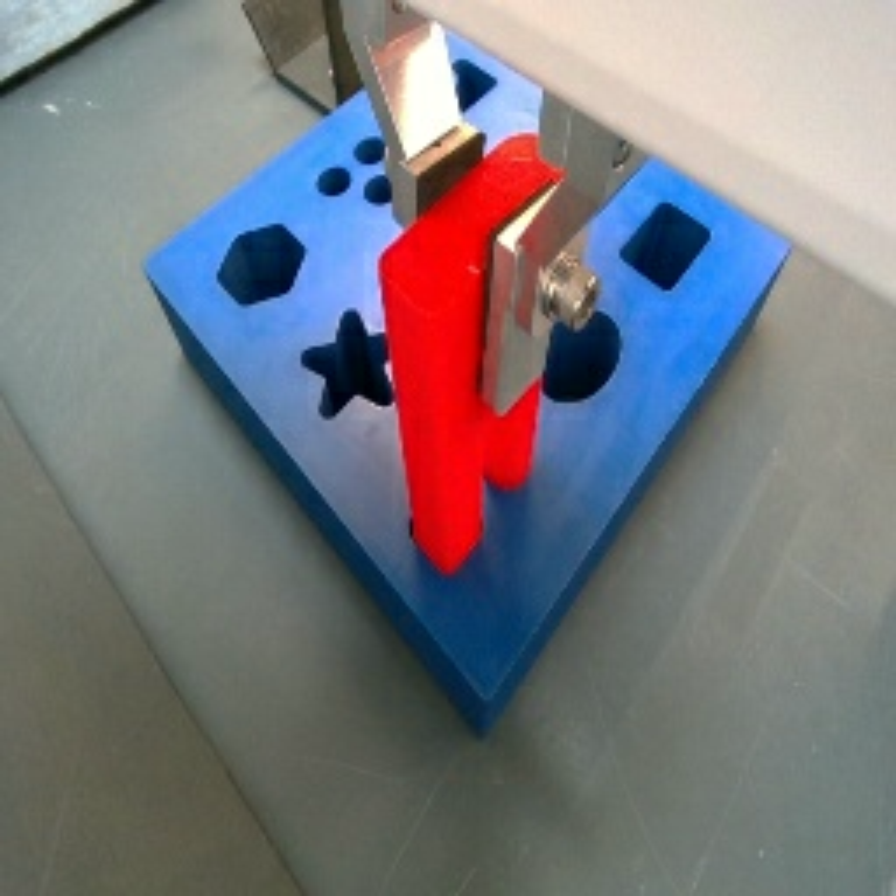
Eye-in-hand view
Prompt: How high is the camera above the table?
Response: 23.3 cm

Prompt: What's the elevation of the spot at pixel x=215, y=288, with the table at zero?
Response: 4.8 cm

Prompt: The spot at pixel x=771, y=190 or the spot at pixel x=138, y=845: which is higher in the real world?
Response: The spot at pixel x=771, y=190

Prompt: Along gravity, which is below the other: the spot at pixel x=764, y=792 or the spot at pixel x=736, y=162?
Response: The spot at pixel x=764, y=792

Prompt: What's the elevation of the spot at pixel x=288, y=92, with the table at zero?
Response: 0.0 cm

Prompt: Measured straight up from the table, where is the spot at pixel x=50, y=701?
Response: 4.0 cm

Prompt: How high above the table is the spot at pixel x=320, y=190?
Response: 4.4 cm

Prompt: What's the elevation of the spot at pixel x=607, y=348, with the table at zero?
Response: 3.7 cm

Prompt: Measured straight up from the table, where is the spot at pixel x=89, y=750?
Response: 3.7 cm

